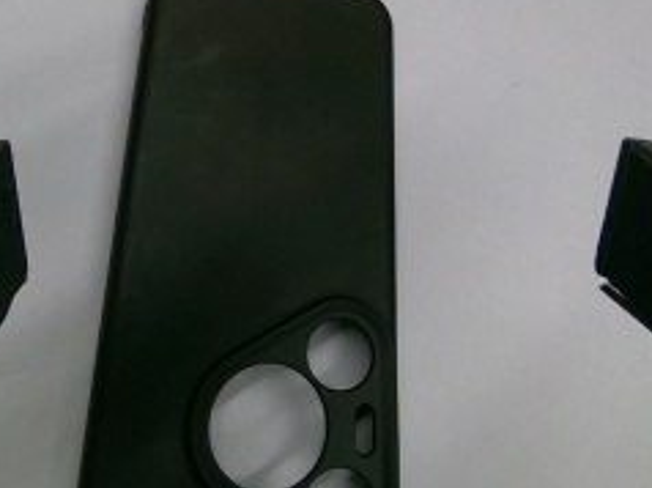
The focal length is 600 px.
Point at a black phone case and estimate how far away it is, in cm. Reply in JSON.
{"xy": [256, 212], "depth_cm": 16.3}
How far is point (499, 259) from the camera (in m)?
0.187
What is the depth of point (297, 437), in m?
0.156
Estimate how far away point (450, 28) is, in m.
0.210
